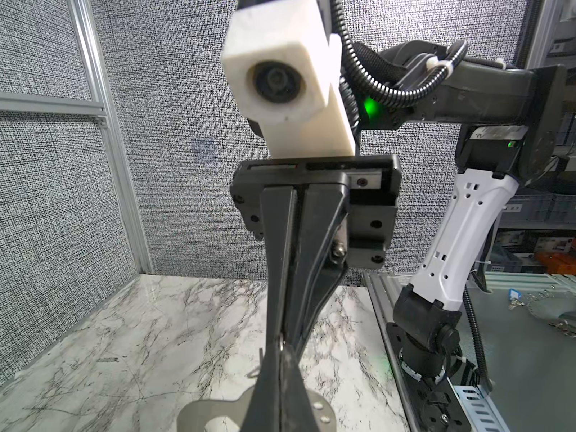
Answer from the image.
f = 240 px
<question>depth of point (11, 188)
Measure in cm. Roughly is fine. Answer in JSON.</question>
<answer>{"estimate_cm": 46}</answer>
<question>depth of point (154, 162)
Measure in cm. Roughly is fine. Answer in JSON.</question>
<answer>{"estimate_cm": 70}</answer>
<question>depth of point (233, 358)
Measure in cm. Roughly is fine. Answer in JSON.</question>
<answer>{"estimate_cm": 47}</answer>
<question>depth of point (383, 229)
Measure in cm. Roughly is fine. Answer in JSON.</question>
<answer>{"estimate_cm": 15}</answer>
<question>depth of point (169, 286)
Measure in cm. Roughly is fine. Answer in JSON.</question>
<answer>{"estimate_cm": 69}</answer>
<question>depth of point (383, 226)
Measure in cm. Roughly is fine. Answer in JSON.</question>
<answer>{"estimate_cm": 15}</answer>
